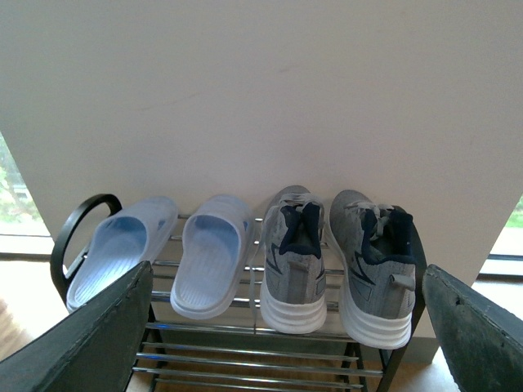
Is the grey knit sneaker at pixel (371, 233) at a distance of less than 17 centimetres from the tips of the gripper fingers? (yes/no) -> No.
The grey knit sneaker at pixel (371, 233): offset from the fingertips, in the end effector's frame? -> Right by 12.2 centimetres; down by 15.8 centimetres; forward by 24.0 centimetres.
